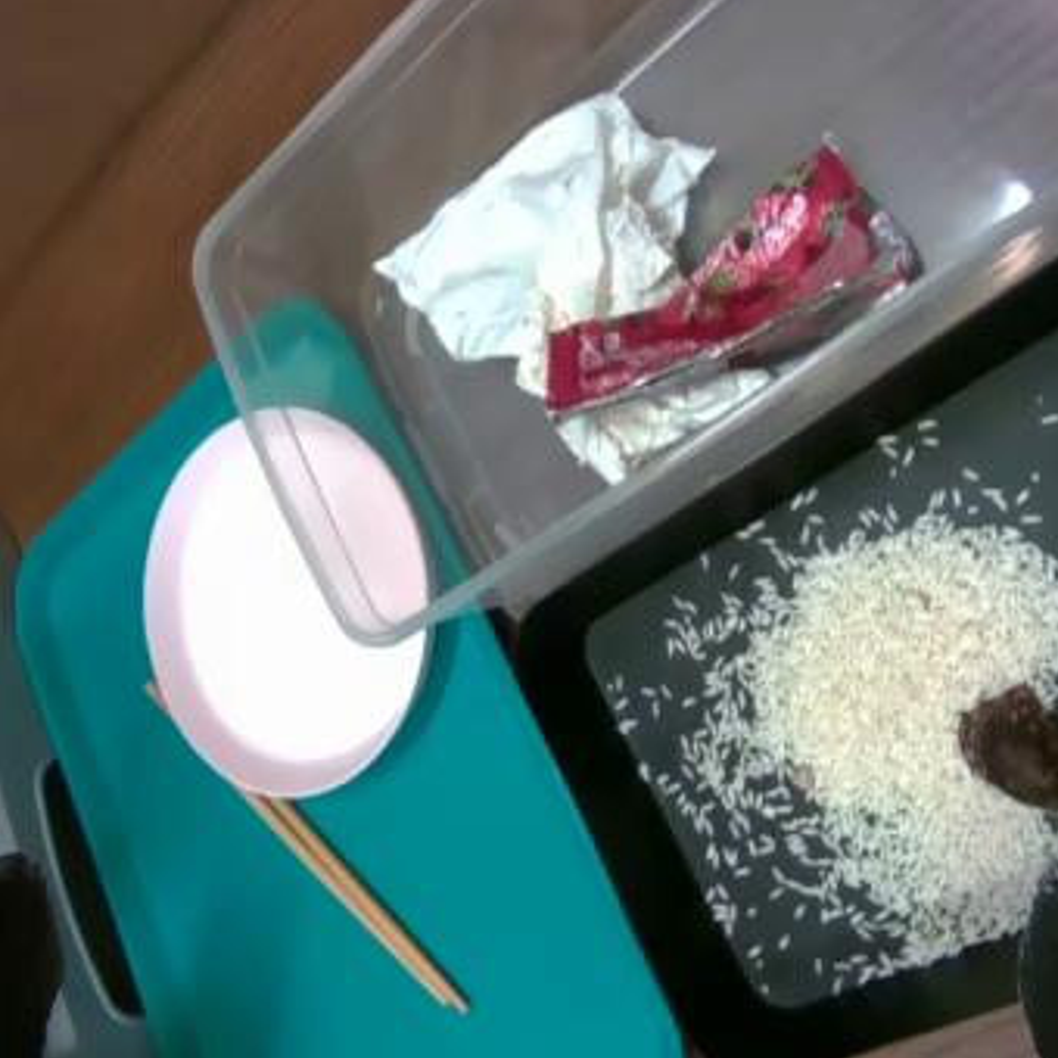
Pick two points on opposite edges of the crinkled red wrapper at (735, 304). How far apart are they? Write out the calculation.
Real size ≈ 12.4 cm
Opposite edges: (578, 413), (878, 207)
Size in the image = √((878 - 578)² + (413 - 207)²) = 364 px
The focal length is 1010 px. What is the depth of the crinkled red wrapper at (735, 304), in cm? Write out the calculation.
Depth = focal length × real size / size in the image = 1010 × 12.4 / 364 = 34.4 cm
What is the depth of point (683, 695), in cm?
39.7
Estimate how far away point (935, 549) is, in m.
0.346
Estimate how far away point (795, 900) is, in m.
0.374
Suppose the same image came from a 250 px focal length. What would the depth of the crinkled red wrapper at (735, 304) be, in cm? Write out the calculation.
Depth = focal length × real size / size in the image = 250 × 12.4 / 364 = 8.5 cm
